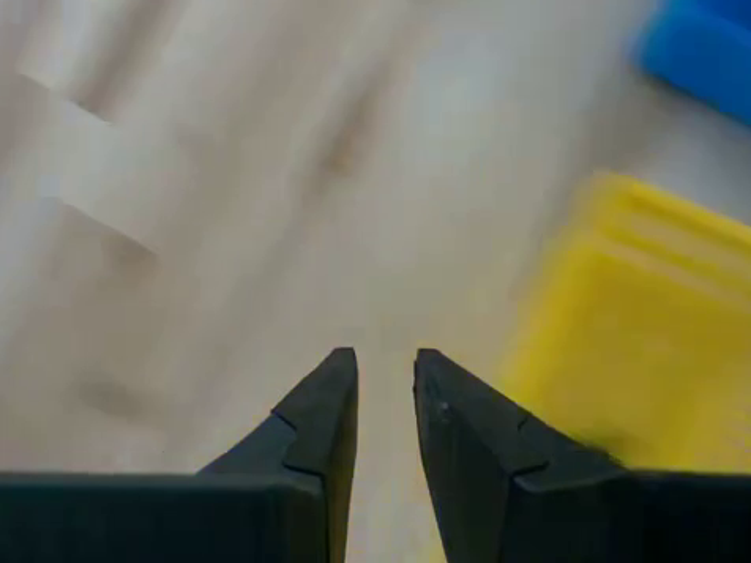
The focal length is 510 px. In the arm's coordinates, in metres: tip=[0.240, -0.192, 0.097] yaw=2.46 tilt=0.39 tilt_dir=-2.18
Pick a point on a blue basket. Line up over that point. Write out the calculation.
Blue basket: pixel (748, 52)
Where the gripper would land: (376, 341)
Gap right in the picture ~ 0.113 m
Gap up in the picture ~ 0.093 m
Picture right, in the arm's axes = (cos(yaw), sin(yaw)) = (cos(2.46), sin(2.46)) = (-0.777, 0.630)
Picture up, in the arm's axes = (-sin(yaw), cos(yaw)) = (-0.630, -0.777)
Move = gap right * picture right + gap up * picture up = 0.113 * (-0.777, 0.630) + 0.093 * (-0.630, -0.777) = (-0.146, -0.001) m
Target = tip + move = (0.240, -0.192) + (-0.146, -0.001) = (0.094, -0.193) m
Length of the move = sqrt((-0.146)**2 + (-0.001)**2) = 0.146 m
Lined up before moving (within 0.02 m)? 0.146 >= 0.02, so no
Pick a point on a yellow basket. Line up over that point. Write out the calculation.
Yellow basket: pixel (679, 358)
Where the gripper would land: (376, 341)
Gap right in the picture ~ 0.123 m
Gap up in the picture ~ -0.007 m
Picture right, in the arm's axes = (cos(yaw), sin(yaw)) = (cos(2.46), sin(2.46)) = (-0.777, 0.630)
Picture up, in the arm's axes = (-sin(yaw), cos(yaw)) = (-0.630, -0.777)
Move = gap right * picture right + gap up * picture up = 0.123 * (-0.777, 0.630) + (-0.007) * (-0.630, -0.777) = (-0.091, 0.083) m
Target = tip + move = (0.240, -0.192) + (-0.091, 0.083) = (0.149, -0.109) m
Length of the move = sqrt((-0.091)**2 + 0.083**2) = 0.123 m
Lined up before moving (within 0.02 m)? 0.123 >= 0.02, so no
